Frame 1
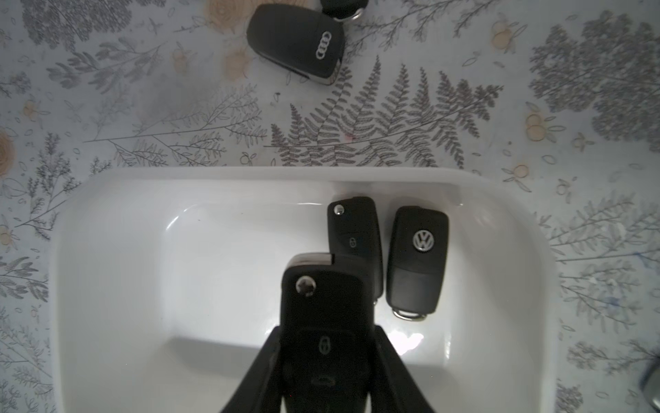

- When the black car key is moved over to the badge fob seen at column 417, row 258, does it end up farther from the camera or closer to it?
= farther
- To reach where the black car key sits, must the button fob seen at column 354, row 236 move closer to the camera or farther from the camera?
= closer
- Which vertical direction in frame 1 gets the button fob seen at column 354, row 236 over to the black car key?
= down
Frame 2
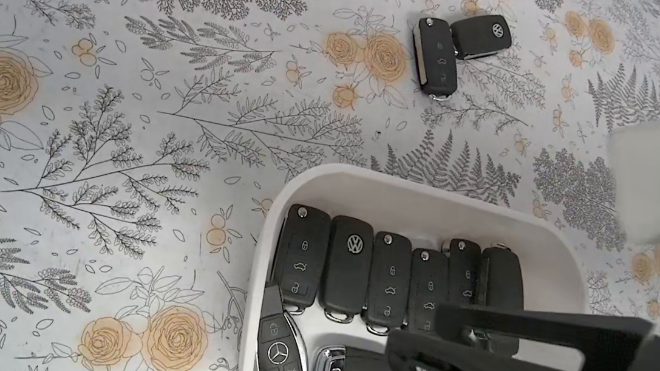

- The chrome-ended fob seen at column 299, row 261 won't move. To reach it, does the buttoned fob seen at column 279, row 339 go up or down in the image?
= up
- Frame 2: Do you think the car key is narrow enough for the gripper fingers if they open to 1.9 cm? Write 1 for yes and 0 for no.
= 0
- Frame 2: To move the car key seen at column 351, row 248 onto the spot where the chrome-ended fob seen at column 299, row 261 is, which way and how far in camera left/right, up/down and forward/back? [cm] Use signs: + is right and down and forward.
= -3.8, +0.6, -1.6
